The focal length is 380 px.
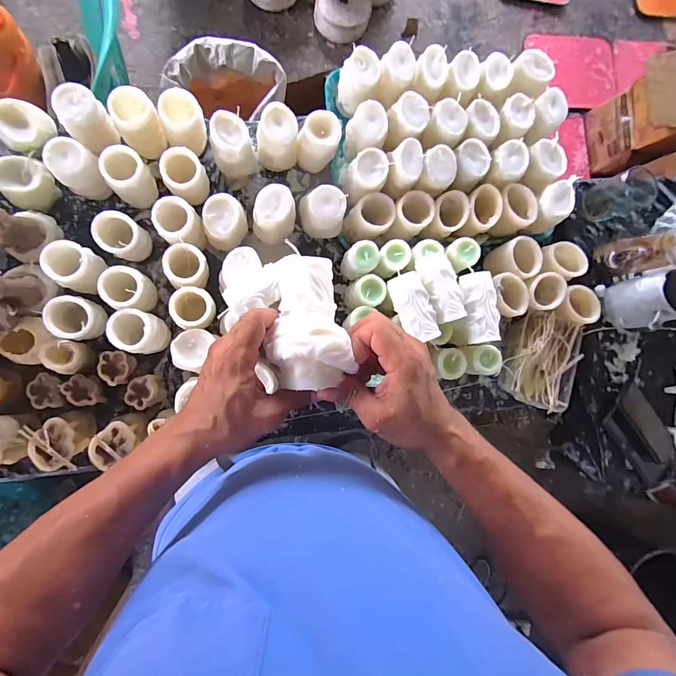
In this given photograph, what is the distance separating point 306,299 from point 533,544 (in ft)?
0.94

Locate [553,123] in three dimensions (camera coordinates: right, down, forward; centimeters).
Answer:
(38.1, -38.4, 67.8)

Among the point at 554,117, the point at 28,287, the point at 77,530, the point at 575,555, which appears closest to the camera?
the point at 77,530

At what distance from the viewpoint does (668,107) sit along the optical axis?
1224 mm

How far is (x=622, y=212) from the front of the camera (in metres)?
0.73

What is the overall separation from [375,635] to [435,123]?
0.69 metres

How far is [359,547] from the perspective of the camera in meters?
0.26

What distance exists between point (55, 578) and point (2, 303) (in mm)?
397

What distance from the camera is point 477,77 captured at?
0.65 m

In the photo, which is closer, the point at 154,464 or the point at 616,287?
the point at 154,464

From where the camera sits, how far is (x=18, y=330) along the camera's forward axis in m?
0.51

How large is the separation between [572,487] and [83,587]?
66.54 inches

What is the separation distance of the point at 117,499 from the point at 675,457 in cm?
94.9

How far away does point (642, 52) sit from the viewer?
1.58 m

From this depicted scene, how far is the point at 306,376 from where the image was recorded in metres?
0.32

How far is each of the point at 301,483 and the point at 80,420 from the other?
443 mm

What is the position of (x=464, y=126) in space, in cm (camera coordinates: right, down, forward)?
(21.2, -36.1, 63.7)

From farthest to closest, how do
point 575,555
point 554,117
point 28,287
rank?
point 554,117
point 28,287
point 575,555

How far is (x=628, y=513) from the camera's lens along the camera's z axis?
4.977 ft

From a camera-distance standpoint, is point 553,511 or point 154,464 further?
point 553,511

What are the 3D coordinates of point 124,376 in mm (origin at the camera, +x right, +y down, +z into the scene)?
(-327, 57, 559)

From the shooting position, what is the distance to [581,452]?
764mm
